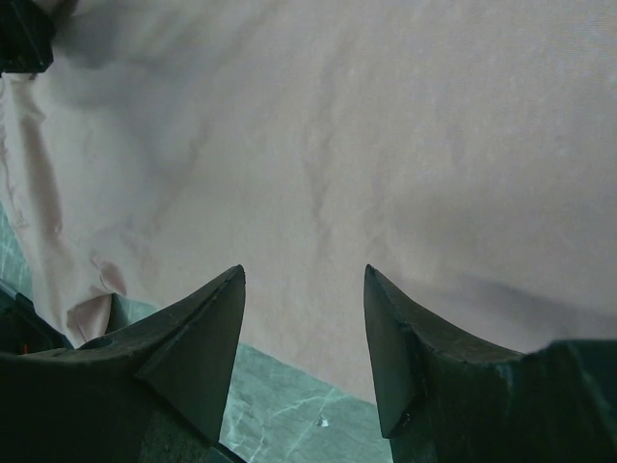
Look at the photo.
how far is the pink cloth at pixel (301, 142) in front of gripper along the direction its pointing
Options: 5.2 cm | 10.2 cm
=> 10.2 cm
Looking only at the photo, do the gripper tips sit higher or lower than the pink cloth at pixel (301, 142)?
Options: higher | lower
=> lower
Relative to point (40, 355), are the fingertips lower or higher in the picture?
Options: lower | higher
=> higher
